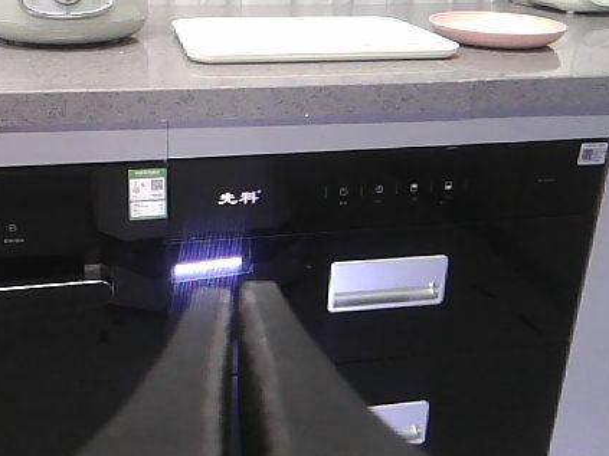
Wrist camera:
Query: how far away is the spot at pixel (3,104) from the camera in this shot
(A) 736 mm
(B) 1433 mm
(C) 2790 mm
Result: A
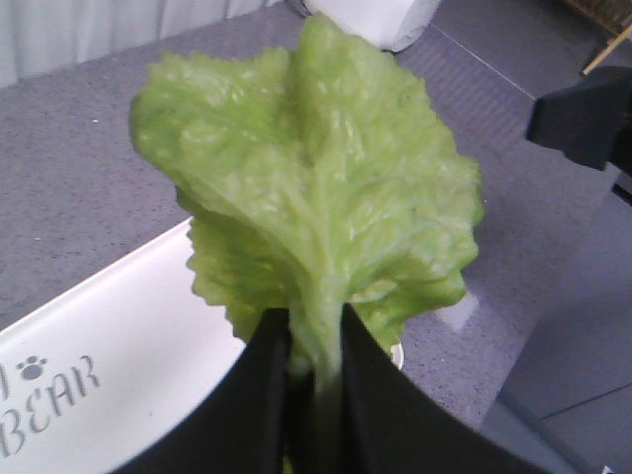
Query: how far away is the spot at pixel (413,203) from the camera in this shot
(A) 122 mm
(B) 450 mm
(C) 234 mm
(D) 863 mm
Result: A
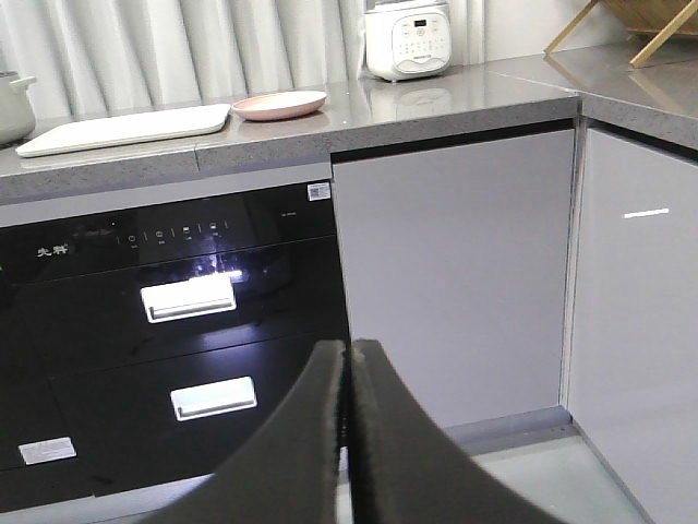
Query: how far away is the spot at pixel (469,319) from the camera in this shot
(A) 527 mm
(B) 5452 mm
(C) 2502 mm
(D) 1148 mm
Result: D
